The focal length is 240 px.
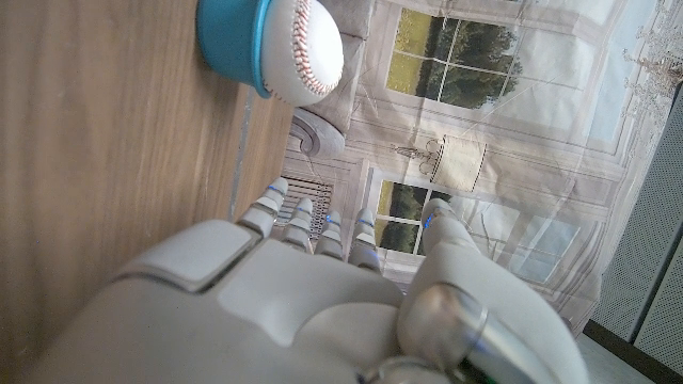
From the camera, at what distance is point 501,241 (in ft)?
2.085

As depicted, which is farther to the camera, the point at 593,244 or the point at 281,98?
the point at 593,244

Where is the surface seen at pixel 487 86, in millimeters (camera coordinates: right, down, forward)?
(315, -234, 529)

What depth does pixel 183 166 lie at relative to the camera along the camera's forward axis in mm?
179

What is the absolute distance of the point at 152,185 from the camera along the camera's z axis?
6.00 inches

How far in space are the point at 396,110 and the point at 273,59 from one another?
433 millimetres

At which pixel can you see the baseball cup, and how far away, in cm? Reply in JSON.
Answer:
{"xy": [280, 48], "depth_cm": 15.7}

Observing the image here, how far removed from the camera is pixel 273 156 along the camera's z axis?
0.435m

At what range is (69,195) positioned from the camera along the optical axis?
104 millimetres

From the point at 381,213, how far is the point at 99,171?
536 millimetres

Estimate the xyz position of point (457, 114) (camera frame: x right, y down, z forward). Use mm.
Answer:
(259, -184, 551)

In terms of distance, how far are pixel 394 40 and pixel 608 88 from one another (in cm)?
48.2

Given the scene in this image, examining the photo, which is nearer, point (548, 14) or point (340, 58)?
point (340, 58)

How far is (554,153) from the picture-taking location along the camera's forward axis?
1.780 feet

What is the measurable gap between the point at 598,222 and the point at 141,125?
86.8 cm

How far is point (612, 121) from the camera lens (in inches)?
21.18

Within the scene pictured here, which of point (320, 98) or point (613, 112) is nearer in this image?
point (320, 98)

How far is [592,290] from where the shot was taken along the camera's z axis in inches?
25.00
